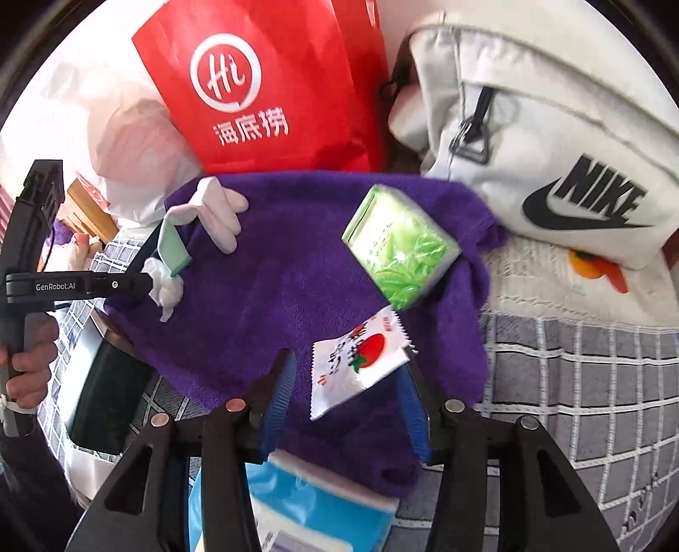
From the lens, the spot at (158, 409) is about 17 centimetres away.
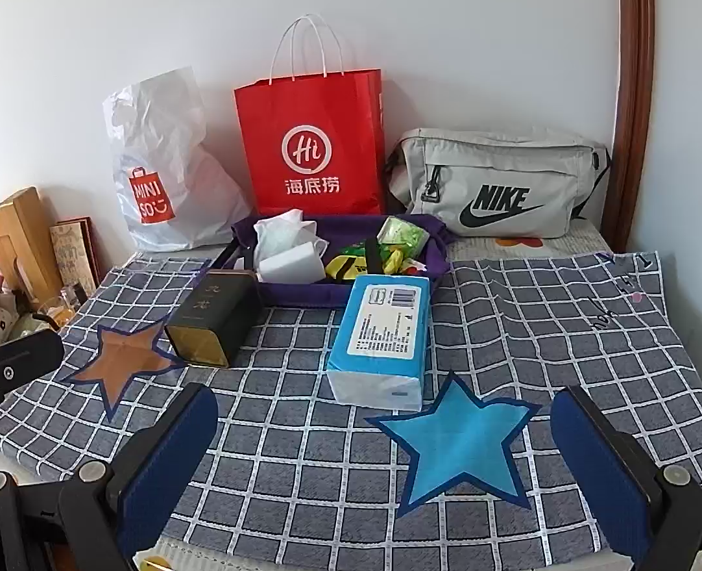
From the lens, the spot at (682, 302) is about 51 centimetres away.
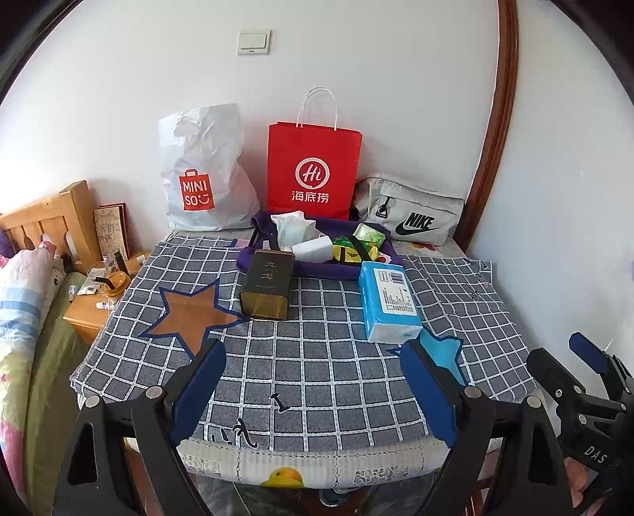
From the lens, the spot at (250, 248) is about 50 centimetres away.
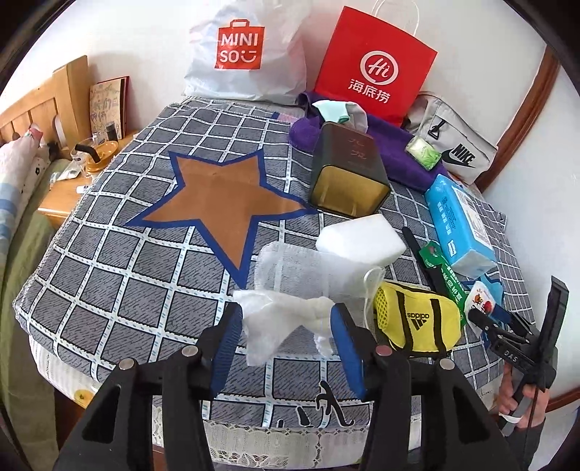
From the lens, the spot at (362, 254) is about 18 centimetres away.
